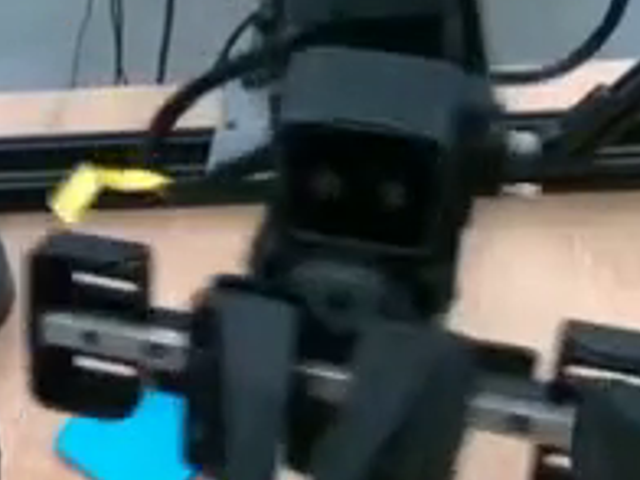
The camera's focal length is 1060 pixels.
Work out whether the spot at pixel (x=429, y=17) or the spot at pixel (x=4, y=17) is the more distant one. spot at pixel (x=4, y=17)
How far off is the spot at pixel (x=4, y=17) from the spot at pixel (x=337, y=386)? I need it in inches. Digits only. 127.4
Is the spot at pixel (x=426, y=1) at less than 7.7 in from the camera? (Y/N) N.
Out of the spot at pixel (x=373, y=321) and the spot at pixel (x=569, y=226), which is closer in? spot at pixel (x=373, y=321)
